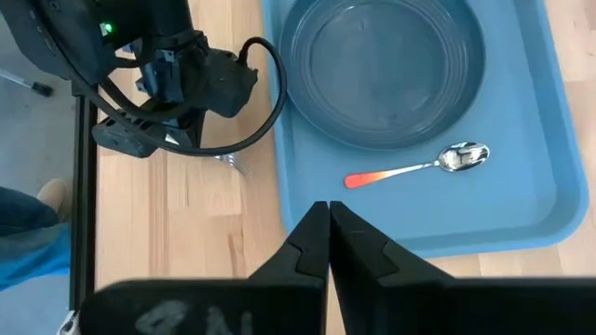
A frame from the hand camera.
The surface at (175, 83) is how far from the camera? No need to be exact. 27 centimetres
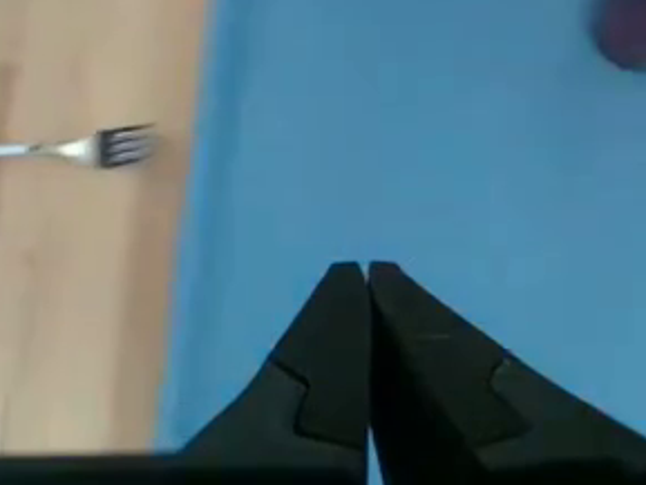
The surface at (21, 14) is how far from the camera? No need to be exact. 47 centimetres
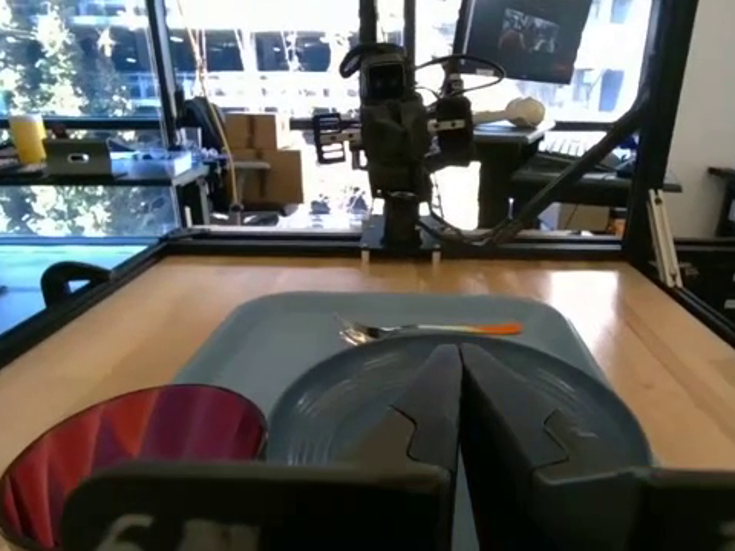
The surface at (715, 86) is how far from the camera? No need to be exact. 246 centimetres
